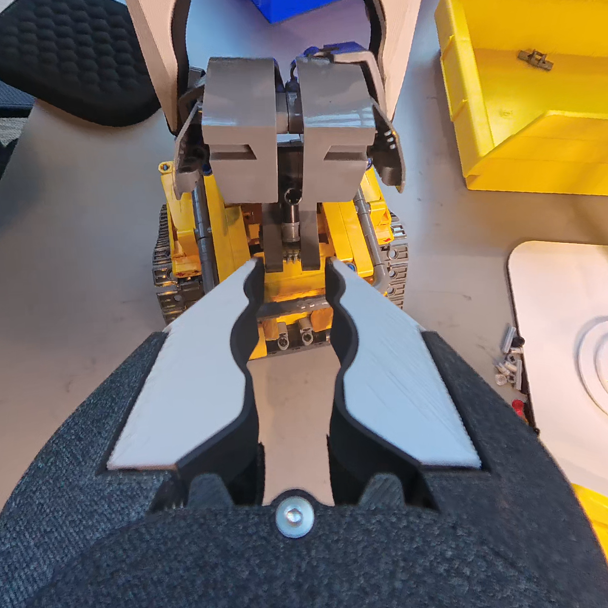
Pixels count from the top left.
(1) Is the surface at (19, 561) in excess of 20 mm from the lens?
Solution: yep
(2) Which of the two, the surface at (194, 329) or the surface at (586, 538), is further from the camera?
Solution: the surface at (194, 329)
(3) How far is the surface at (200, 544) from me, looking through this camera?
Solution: 49 mm
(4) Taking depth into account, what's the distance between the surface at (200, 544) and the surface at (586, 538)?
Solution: 59 mm
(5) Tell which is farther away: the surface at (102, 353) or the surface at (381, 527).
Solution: the surface at (102, 353)
